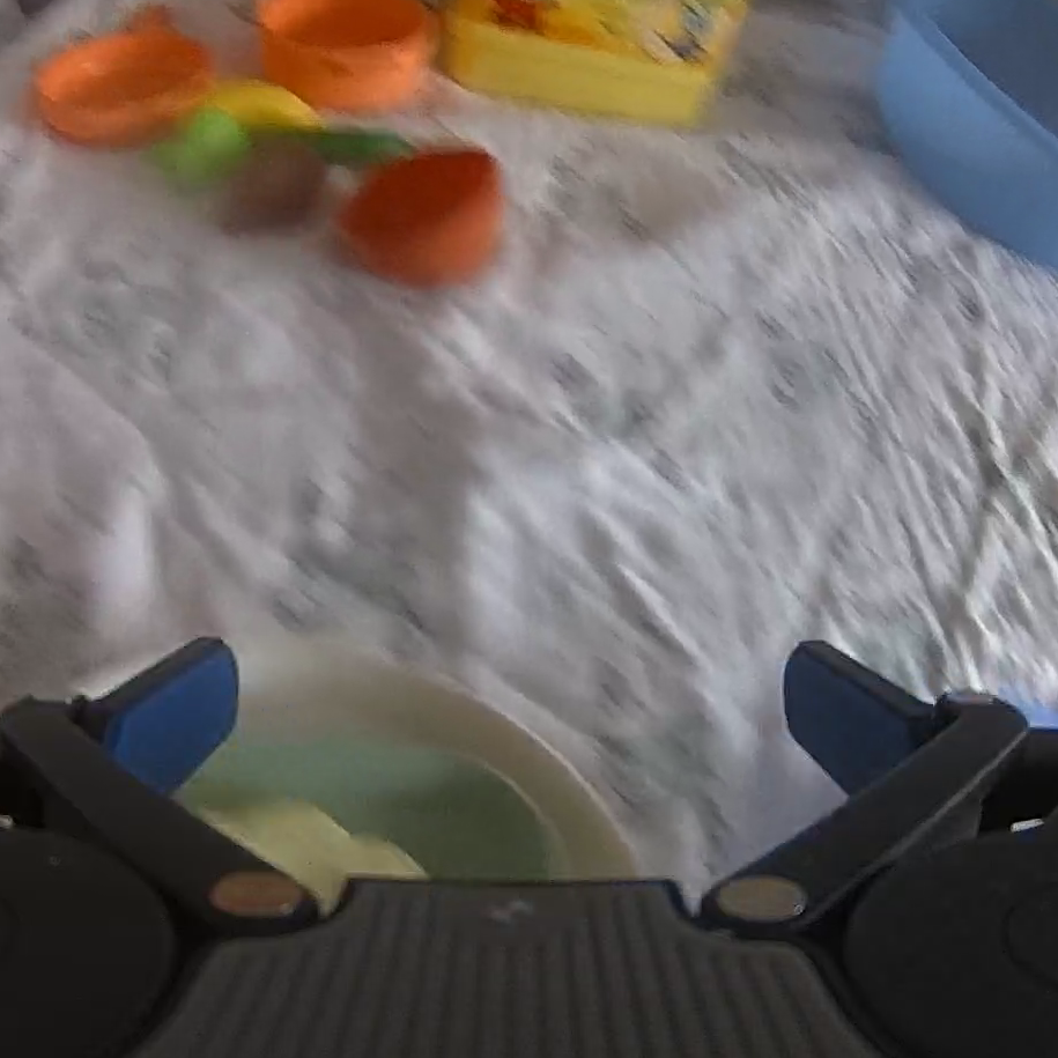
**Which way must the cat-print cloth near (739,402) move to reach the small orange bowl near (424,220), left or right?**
left

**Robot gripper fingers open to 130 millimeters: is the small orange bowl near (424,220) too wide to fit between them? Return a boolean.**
false

